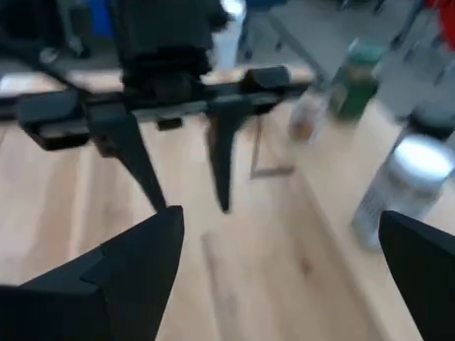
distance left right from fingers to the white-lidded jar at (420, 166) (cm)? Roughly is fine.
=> right: 12
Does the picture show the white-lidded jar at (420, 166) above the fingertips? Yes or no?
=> Yes.
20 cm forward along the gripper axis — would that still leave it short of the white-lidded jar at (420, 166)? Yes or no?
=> No.
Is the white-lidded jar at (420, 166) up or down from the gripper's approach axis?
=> down
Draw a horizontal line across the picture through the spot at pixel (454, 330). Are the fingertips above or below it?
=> Above.
